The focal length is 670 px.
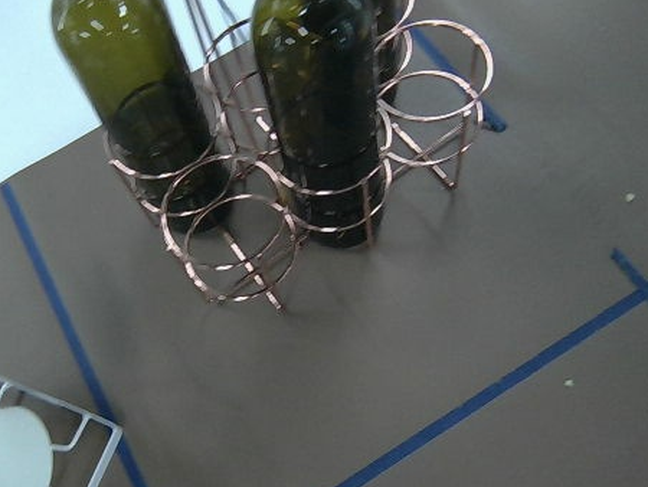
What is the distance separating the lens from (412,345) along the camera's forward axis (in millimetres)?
502

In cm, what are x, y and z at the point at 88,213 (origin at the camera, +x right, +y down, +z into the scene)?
(-20.2, -2.5, 56.8)

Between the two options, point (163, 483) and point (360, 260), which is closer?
point (163, 483)

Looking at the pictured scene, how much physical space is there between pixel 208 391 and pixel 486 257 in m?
0.236

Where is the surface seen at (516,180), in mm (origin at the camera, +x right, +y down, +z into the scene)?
(151, -49, 541)

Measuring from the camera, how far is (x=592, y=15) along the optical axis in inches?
23.24

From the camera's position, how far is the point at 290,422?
489 mm

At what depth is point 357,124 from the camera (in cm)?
41.6

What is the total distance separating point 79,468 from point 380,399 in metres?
0.232

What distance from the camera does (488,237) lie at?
526 mm

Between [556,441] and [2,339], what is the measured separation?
433 mm

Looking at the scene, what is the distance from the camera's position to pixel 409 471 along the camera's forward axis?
46.9 centimetres

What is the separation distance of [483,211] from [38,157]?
389mm

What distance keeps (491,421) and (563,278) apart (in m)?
0.120

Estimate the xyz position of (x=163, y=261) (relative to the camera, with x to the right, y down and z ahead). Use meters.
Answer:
(-0.132, 0.015, 0.545)

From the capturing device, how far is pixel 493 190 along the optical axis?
54.0 cm

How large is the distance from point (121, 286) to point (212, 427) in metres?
0.140

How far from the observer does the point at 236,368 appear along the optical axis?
507 mm

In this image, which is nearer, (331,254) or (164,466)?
(164,466)

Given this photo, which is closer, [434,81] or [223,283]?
[223,283]

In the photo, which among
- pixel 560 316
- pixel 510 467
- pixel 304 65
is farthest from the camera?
pixel 560 316

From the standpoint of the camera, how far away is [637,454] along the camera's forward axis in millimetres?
461

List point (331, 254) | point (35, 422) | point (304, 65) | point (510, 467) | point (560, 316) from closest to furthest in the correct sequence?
point (304, 65)
point (35, 422)
point (510, 467)
point (560, 316)
point (331, 254)
